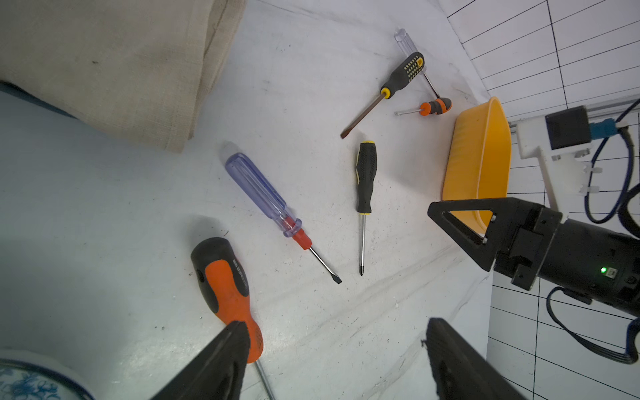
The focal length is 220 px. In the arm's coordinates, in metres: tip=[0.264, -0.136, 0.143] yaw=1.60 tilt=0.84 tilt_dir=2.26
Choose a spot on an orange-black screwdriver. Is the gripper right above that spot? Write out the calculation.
Orange-black screwdriver: pixel (221, 275)
Going straight down, the gripper lands at: (241, 272)
Gap right in the picture ~ -0.016 m
Gap up in the picture ~ 0.001 m
Picture right, in the arm's axes = (cos(yaw), sin(yaw)) = (cos(1.60), sin(1.60)) = (-0.029, 1.000)
Picture up, in the arm's axes = (-sin(yaw), cos(yaw)) = (-1.000, -0.029)
Move = gap right * picture right + gap up * picture up = -0.016 * (-0.029, 1.000) + 0.001 * (-1.000, -0.029) = (-0.001, -0.016) m
Target = tip + move = (0.264, -0.136) + (-0.001, -0.016) = (0.263, -0.152) m
Length of the move = sqrt((-0.001)**2 + (-0.016)**2) = 0.016 m
Lined up (within 0.02 m)? 0.016 < 0.02, so yes
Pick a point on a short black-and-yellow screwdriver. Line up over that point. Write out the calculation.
Short black-and-yellow screwdriver: pixel (410, 68)
Going straight down, the gripper lands at: (241, 272)
Gap right in the picture ~ 0.230 m
Gap up in the picture ~ 0.222 m
Picture right, in the arm's axes = (cos(yaw), sin(yaw)) = (cos(1.60), sin(1.60)) = (-0.029, 1.000)
Picture up, in the arm's axes = (-sin(yaw), cos(yaw)) = (-1.000, -0.029)
Move = gap right * picture right + gap up * picture up = 0.230 * (-0.029, 1.000) + 0.222 * (-1.000, -0.029) = (-0.229, 0.224) m
Target = tip + move = (0.264, -0.136) + (-0.229, 0.224) = (0.035, 0.088) m
Length of the move = sqrt((-0.229)**2 + 0.224**2) = 0.320 m
Lined up before moving (within 0.02 m)? 0.320 >= 0.02, so no
